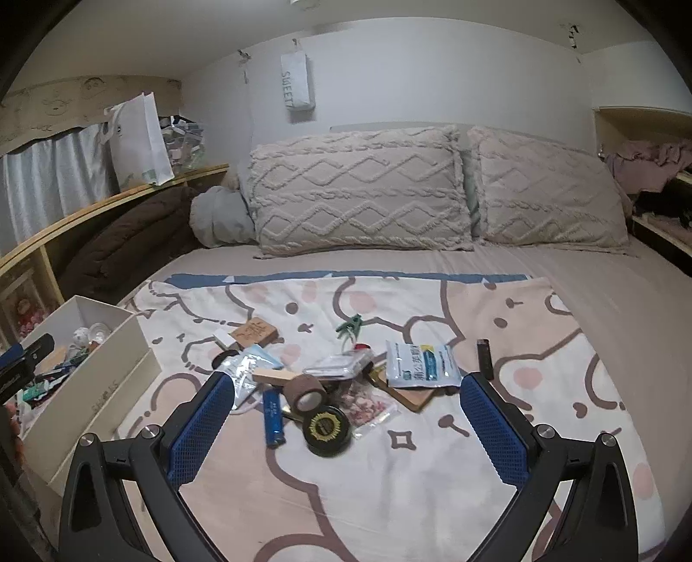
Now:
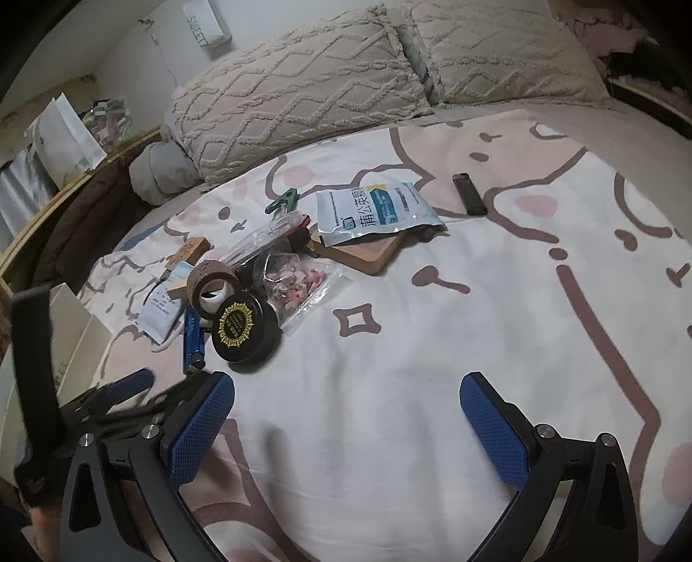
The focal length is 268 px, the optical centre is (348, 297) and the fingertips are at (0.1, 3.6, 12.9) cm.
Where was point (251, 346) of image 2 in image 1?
[335, 443]
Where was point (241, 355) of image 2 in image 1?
[326, 446]
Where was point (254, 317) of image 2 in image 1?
[341, 426]
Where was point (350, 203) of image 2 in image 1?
[409, 359]
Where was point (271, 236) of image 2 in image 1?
[355, 371]
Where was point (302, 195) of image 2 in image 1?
[364, 322]
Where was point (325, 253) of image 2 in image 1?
[384, 388]
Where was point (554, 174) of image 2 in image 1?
[549, 351]
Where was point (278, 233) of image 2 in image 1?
[359, 369]
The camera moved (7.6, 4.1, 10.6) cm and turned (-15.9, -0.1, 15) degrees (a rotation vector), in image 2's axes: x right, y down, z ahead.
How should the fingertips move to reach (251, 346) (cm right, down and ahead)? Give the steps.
Match in image 1: (335, 443)
Lens distortion: too large to triangulate
Estimated depth ≈ 15.5 cm
Right of the camera ≈ -5.9 cm
Down from the camera ≈ 3.0 cm
Offset = (right, down, depth) - fingertips = (-5.9, 3.0, 15.5) - (0.1, 3.6, 12.9) = (-6.0, -0.6, 2.6) cm
Is that point where the fingertips would close? no
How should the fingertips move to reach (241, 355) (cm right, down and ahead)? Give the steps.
Match in image 1: (326, 446)
Lens distortion: too large to triangulate
Estimated depth ≈ 15.5 cm
Right of the camera ≈ -6.7 cm
Down from the camera ≈ 3.6 cm
Offset = (right, down, depth) - fingertips = (-6.7, 3.6, 15.5) - (0.1, 3.6, 12.9) = (-6.8, 0.0, 2.6) cm
Is that point where the fingertips would close? no
